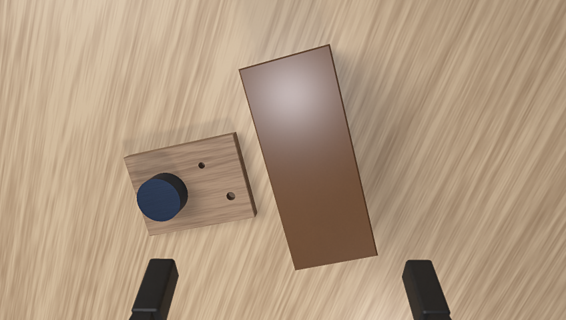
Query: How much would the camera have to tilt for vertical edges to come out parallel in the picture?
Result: ~74 deg
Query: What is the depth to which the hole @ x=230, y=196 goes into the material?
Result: ~0.6 cm
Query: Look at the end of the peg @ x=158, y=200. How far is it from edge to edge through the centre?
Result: ~3.0 cm
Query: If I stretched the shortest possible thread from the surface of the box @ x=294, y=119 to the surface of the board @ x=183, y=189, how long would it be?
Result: ~2.7 cm
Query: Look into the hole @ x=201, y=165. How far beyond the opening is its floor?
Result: ~0.7 cm
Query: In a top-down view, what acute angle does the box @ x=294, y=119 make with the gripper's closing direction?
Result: ~75 deg
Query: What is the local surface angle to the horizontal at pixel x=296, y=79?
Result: ~0 deg
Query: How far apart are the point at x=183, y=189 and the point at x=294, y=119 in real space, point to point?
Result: ~10.8 cm
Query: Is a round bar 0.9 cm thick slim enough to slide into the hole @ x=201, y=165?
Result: no
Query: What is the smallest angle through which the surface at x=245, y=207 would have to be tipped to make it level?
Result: ~0 deg
